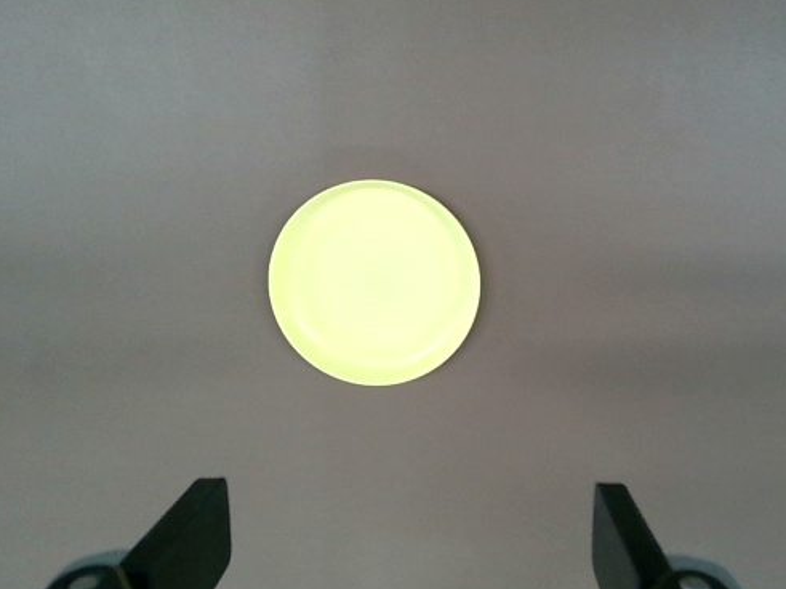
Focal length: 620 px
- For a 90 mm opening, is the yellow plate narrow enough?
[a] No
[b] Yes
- a
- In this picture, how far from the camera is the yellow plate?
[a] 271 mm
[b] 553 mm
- b
